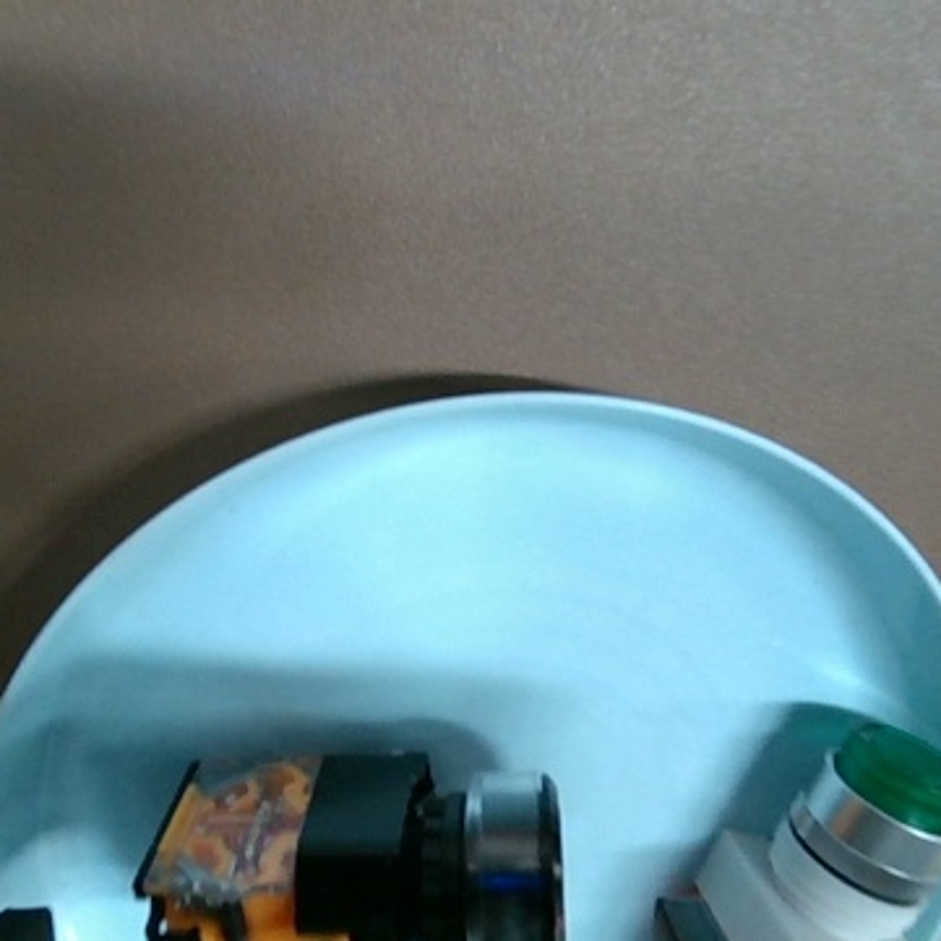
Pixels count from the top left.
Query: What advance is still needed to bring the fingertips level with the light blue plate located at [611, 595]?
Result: 0.8 inches
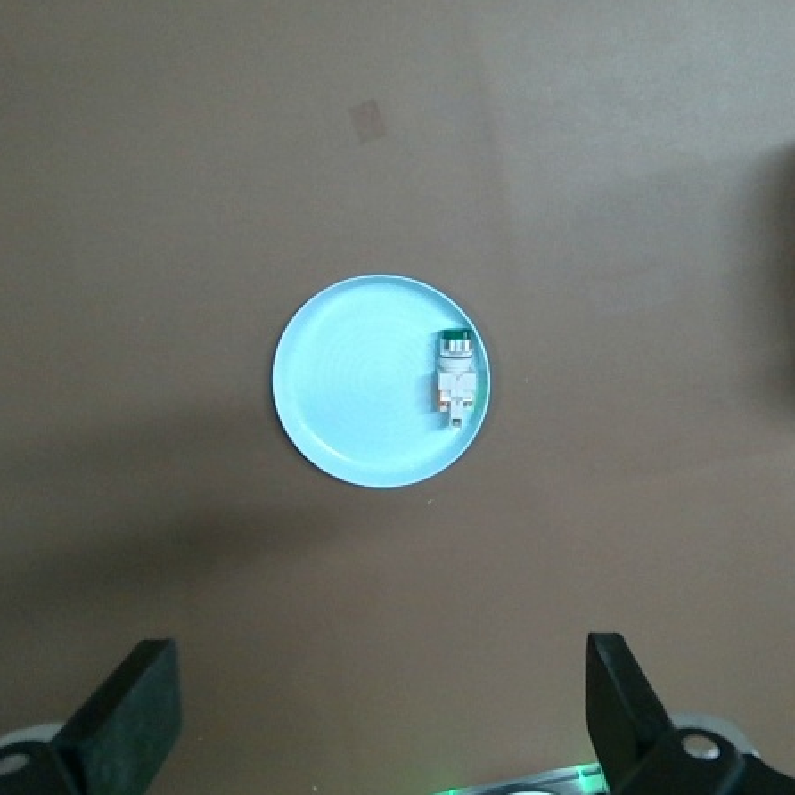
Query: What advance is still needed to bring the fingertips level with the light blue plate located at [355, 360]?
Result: 17.3 inches
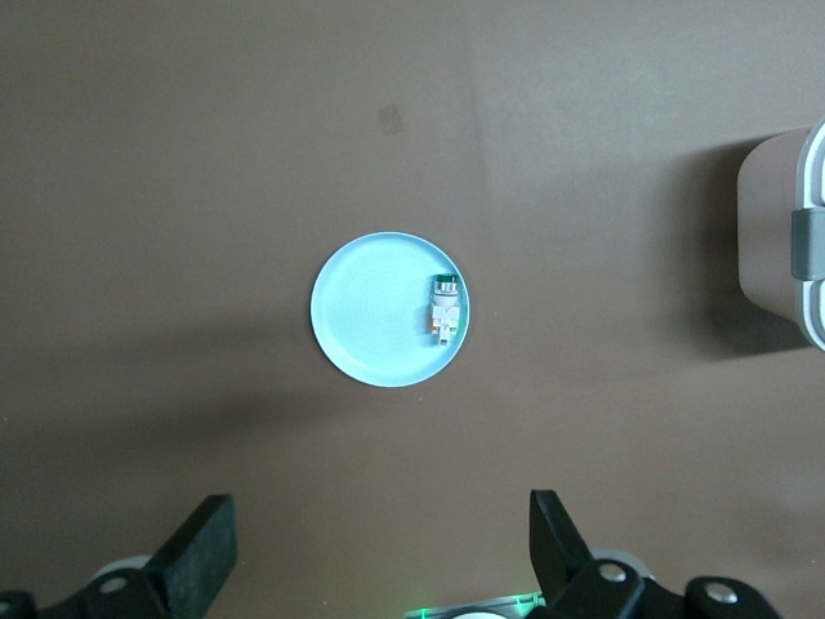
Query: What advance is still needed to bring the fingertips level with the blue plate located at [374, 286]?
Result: 17.1 inches
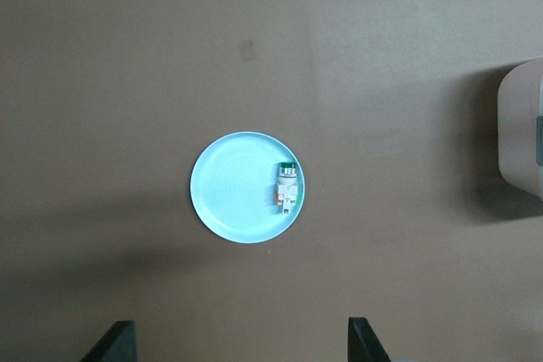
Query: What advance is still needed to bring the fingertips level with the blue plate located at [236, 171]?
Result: 17.1 inches
